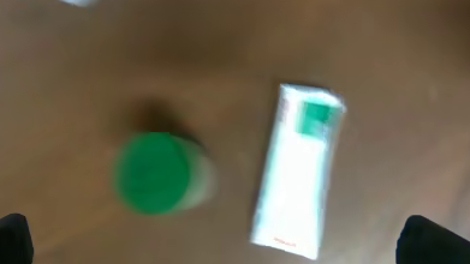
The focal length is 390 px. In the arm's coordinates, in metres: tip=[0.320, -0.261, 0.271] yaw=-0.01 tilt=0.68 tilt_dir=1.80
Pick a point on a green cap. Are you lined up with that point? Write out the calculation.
Green cap: at (154, 172)
Going straight down, the gripper lands at: (265, 194)
Error right in the picture: about -0.081 m
Error up in the picture: about 0.019 m
Picture right, in the arm's axes = (cos(yaw), sin(yaw)) = (cos(-0.01), sin(-0.01)) = (1.000, -0.010)
Picture up, in the arm's axes = (-sin(yaw), cos(yaw)) = (0.010, 1.000)
Move = error right * picture right + error up * picture up = -0.081 * (1.000, -0.010) + 0.019 * (0.010, 1.000) = (-0.081, 0.020) m
Goal = tip + move = (0.320, -0.261) + (-0.081, 0.020) = (0.239, -0.241) m
Distance to move = sqrt((-0.081)^2 + 0.020^2) = 0.083 m
Lined up (within 0.02 m)? 0.083 >= 0.02, so no
